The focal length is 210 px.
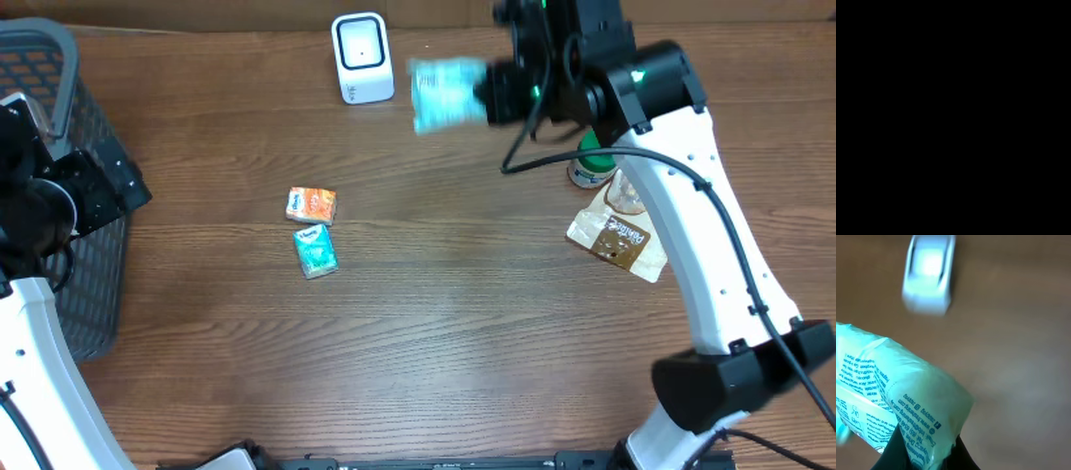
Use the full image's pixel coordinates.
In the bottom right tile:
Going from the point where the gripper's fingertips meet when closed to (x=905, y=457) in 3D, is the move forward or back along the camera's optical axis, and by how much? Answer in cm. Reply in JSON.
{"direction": "back", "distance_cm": 3.5}

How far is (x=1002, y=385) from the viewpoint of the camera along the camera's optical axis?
1.276ft

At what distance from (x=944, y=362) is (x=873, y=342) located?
32.5 centimetres

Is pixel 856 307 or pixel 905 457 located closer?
pixel 905 457

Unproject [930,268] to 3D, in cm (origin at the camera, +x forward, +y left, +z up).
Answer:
(39.2, 4.3, 15.7)

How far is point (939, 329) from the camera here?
0.438 meters

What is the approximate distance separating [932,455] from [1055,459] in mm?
356

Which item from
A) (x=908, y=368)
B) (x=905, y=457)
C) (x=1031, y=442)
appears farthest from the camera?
(x=1031, y=442)

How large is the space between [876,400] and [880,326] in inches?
15.74

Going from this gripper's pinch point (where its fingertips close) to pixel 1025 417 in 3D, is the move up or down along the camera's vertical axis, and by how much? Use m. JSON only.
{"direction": "down", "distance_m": 0.075}

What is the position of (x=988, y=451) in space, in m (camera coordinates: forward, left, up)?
(0.363, -0.058, -0.167)

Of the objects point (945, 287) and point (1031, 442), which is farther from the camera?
point (945, 287)

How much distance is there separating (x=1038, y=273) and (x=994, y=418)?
11.57 inches

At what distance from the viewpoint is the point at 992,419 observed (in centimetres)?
37.6

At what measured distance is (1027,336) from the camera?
40.6cm

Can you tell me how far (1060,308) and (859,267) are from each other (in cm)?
47.4

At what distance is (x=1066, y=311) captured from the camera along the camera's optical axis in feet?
1.335

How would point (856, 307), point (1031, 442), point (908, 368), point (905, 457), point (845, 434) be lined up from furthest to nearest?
point (856, 307), point (845, 434), point (1031, 442), point (908, 368), point (905, 457)

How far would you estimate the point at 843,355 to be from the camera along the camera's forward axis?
94 mm

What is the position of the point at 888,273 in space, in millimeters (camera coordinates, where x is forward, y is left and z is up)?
(501, 160, 192)

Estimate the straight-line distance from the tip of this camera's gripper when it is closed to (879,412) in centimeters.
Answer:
2.6

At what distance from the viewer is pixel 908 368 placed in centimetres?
8.3

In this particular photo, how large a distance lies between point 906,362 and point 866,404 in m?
0.032

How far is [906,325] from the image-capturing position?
0.453 meters

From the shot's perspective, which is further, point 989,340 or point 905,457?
point 989,340

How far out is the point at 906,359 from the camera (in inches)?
3.44

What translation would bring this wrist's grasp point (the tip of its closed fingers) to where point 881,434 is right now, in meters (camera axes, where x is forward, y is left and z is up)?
(0.007, 0.026, -0.006)
